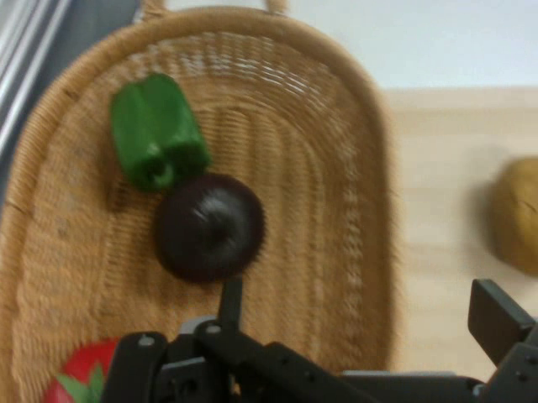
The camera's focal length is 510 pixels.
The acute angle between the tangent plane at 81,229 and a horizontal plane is 44°.
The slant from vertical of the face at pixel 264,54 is 16°.
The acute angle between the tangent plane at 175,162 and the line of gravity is 8°.
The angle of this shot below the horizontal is 68°.
